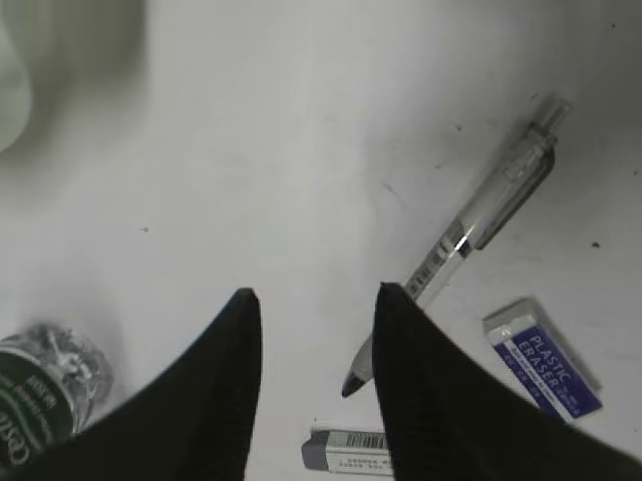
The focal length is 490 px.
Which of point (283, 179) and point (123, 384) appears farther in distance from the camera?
point (123, 384)

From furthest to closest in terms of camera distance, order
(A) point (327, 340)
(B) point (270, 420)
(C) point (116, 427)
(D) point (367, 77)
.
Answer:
(B) point (270, 420)
(A) point (327, 340)
(D) point (367, 77)
(C) point (116, 427)

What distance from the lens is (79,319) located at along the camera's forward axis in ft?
0.80

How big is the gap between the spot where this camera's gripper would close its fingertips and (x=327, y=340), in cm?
10.2

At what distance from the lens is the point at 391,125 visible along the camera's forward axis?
0.600 ft

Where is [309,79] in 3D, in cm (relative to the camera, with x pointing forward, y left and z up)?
(18.4, 0.5, 5.3)

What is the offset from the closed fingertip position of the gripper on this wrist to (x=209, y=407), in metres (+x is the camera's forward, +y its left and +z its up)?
(-0.050, 0.015, -0.001)

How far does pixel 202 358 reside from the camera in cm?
8.5

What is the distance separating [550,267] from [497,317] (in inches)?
1.12

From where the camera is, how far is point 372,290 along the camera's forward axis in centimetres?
20.7

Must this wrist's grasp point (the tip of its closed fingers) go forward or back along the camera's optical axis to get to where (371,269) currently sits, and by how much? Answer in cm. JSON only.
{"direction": "forward", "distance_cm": 8.2}

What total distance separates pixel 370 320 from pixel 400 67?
10.4 cm

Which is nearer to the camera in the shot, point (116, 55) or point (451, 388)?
point (451, 388)

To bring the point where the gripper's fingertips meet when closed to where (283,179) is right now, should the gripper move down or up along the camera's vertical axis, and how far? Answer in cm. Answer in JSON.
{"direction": "up", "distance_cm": 4.3}

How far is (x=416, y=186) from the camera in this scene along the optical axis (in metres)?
0.19

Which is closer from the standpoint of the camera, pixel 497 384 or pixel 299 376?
pixel 497 384

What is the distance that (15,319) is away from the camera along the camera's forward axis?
0.25 meters

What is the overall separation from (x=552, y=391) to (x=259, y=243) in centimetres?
13.1

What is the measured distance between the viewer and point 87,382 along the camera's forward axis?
0.24m

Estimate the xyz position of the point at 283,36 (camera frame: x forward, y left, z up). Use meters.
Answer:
(0.180, 0.014, 0.068)

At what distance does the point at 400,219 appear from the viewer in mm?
194

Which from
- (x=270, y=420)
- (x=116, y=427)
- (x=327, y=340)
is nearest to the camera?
(x=116, y=427)

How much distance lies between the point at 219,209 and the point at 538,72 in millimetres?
132

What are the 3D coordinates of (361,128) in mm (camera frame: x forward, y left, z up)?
(185, -15, 35)

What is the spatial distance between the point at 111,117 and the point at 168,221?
0.05 m

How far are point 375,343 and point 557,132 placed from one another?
0.353ft

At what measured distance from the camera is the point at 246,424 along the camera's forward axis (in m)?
0.10
